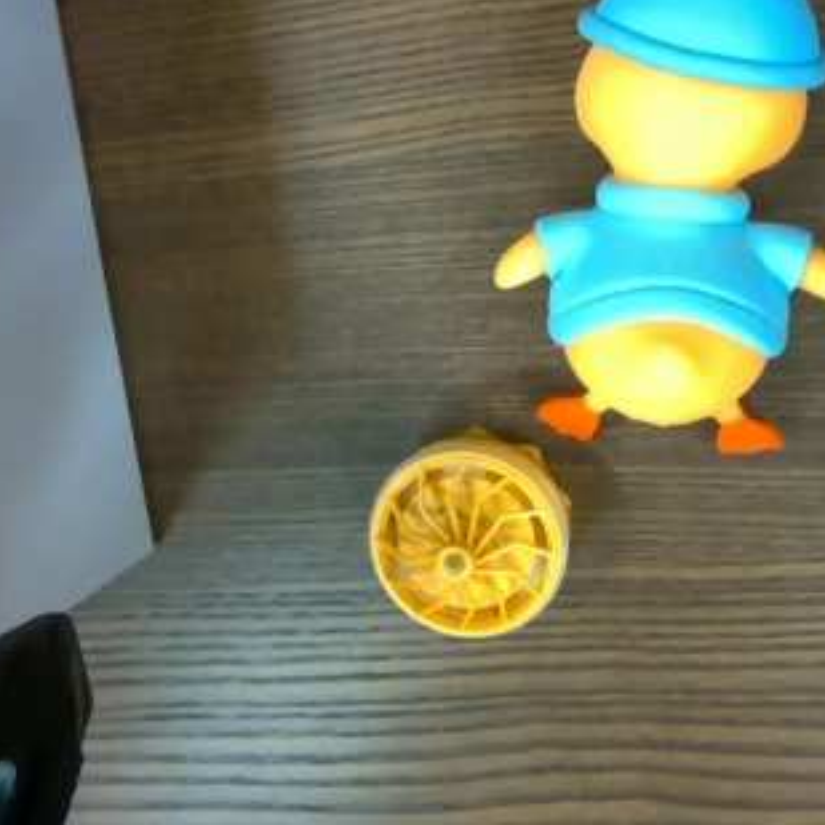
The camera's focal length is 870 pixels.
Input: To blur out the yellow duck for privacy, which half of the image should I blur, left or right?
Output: Right.
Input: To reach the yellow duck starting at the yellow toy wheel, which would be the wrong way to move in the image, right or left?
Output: Left.
